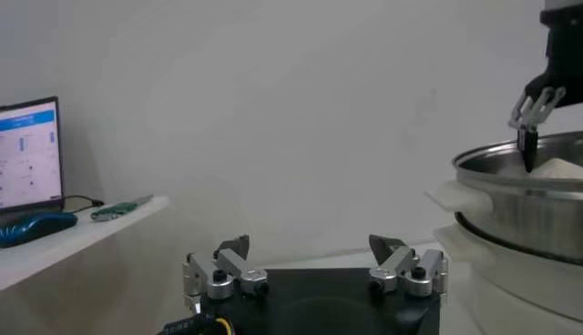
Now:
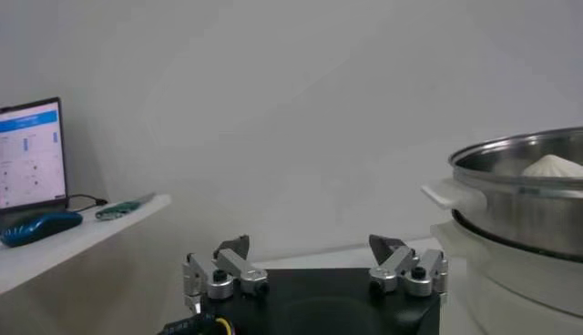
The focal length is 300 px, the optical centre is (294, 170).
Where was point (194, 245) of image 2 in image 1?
[193, 247]
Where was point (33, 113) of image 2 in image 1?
[29, 112]
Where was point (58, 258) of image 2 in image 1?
[52, 260]
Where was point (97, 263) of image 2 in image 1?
[93, 265]
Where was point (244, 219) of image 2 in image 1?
[243, 222]
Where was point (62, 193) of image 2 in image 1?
[58, 194]
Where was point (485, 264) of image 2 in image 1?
[489, 268]
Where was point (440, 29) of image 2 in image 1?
[442, 31]
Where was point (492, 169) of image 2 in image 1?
[497, 172]
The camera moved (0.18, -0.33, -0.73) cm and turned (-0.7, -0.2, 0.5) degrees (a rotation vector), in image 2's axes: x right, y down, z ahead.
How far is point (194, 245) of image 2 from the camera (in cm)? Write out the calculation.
Same point in image 1: (193, 247)
Lens distortion: small
Without the rotation = (193, 247) rotated by (0.7, 0.2, -0.5) degrees = (195, 244)
Disparity in x = 195 - 194 = 1 px, too small to triangulate
Estimated depth ~ 74.2 cm
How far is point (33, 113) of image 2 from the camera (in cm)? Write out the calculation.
Same point in image 1: (29, 112)
Lens distortion: small
Without the rotation = (29, 112) rotated by (0.7, 0.2, -0.5) degrees = (30, 111)
Disparity in x = 30 - 33 = -3 px, too small to triangulate
Estimated depth ~ 68.6 cm
